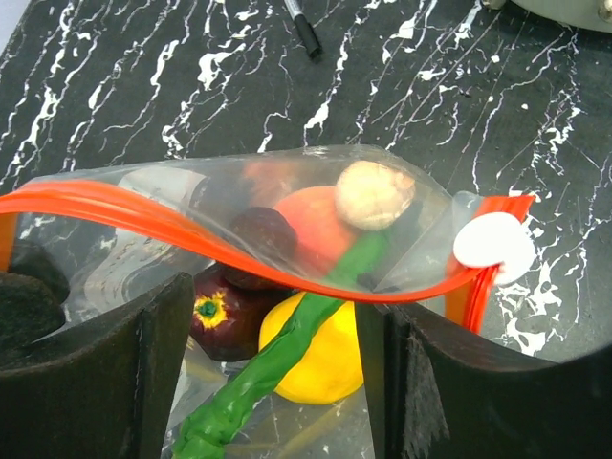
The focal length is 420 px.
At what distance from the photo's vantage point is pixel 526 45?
0.346 m

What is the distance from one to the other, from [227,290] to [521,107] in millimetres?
273

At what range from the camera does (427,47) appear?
0.363 m

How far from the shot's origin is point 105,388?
7.8 cm

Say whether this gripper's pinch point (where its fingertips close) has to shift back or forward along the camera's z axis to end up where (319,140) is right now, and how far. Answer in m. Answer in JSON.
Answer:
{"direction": "forward", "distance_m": 0.218}

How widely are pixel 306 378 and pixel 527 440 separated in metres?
0.222

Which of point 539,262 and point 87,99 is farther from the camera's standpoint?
point 87,99

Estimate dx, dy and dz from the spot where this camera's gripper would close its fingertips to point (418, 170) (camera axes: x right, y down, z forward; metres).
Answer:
(0.103, -0.066, 0.190)

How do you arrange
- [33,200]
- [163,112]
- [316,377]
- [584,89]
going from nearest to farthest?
[33,200] < [316,377] < [584,89] < [163,112]

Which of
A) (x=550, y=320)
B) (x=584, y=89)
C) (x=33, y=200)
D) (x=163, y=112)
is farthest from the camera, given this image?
(x=163, y=112)

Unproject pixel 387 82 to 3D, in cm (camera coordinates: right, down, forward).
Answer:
(7.1, -12.8, 36.4)

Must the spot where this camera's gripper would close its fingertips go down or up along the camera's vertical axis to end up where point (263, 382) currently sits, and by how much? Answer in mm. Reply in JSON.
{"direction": "down", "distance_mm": 53}

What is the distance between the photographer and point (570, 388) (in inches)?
1.72

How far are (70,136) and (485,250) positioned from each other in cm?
44.9

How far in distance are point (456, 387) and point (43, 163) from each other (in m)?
0.476

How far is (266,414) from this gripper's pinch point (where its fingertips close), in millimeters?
227

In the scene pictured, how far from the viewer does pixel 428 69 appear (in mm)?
359

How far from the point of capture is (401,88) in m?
0.360

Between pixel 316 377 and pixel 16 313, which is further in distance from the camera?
pixel 316 377

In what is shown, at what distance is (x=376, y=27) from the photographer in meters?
0.376

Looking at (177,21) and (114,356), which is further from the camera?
(177,21)

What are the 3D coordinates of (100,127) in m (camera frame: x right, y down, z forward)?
(-0.210, -0.104, 0.417)

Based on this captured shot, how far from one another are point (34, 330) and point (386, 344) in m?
0.079

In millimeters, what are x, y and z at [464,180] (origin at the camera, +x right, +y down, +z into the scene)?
(127, -39, 336)

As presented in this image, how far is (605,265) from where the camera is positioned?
0.305 m

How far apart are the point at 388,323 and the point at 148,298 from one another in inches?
2.53

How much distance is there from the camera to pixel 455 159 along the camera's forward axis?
1.117ft
